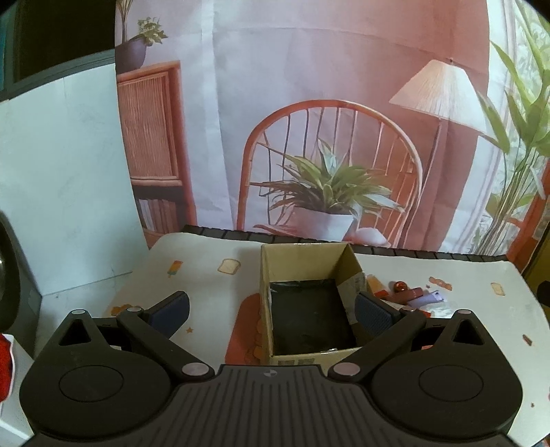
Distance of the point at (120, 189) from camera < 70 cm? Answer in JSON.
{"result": false}
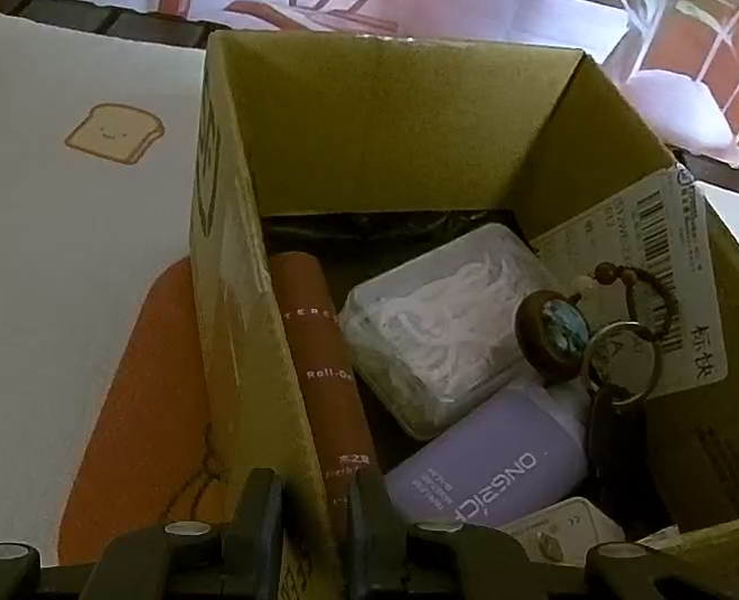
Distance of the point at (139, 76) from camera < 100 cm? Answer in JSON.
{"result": true}
